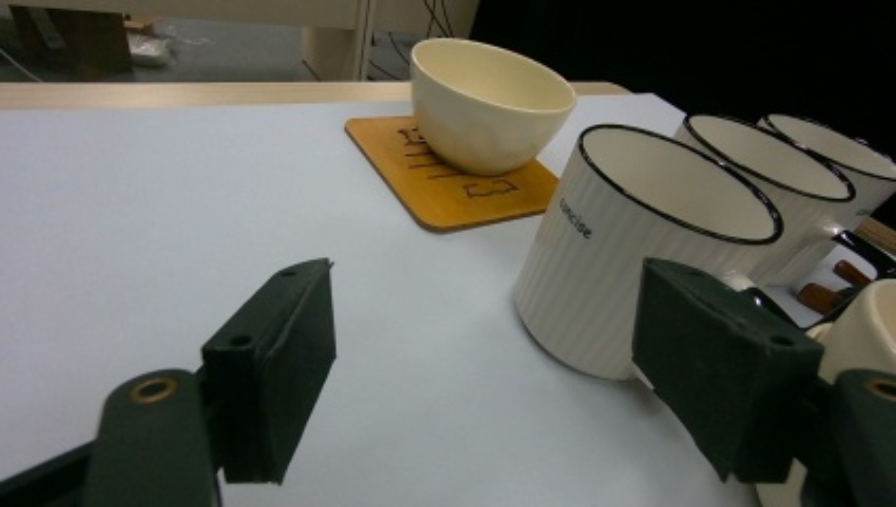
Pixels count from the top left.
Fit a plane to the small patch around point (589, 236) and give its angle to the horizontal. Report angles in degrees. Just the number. 89
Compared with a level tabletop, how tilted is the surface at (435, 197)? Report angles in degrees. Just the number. 1
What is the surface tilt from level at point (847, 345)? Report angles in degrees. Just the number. 82
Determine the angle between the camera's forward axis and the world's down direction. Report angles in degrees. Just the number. 51
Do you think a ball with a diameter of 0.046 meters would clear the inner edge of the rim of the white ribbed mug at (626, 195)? yes
